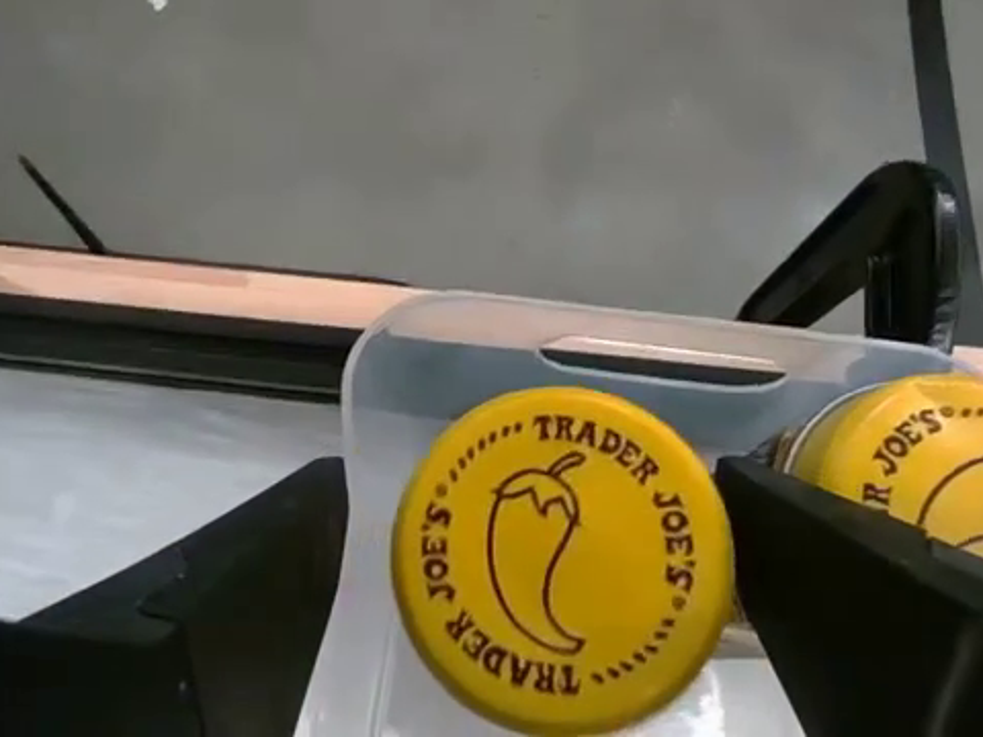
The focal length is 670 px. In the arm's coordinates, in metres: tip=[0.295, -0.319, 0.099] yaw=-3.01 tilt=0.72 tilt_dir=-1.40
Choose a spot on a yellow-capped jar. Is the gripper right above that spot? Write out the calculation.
Yellow-capped jar: at (564, 557)
Going straight down, the gripper lands at: (537, 484)
Error right in the image ≈ 0.002 m
Error up in the image ≈ -0.012 m
Image right, in the arm's axes = (cos(yaw), sin(yaw)) = (cos(-3.01), sin(-3.01)) = (-0.991, -0.131)
Image up, in the arm's axes = (-sin(yaw), cos(yaw)) = (0.131, -0.991)
Move = error right × image right + error up × image up = 0.002 × (-0.991, -0.131) + (-0.012) × (0.131, -0.991) = (-0.004, 0.012) m
New position = tip + move = (0.295, -0.319) + (-0.004, 0.012) = (0.291, -0.307) m
Distance to move = √((-0.004)² + 0.012²) = 0.013 m
Lined up (within 0.02 m)? 0.013 < 0.02, so yes
